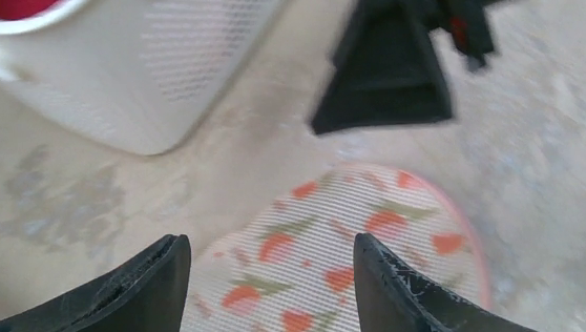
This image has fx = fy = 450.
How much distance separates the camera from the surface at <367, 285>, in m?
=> 0.121
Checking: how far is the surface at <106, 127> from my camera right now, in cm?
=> 37.4
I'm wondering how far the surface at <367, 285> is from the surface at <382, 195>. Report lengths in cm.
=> 22.3
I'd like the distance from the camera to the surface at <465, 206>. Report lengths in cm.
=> 37.0
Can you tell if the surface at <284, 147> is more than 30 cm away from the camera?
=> yep
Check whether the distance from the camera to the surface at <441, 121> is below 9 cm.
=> nope
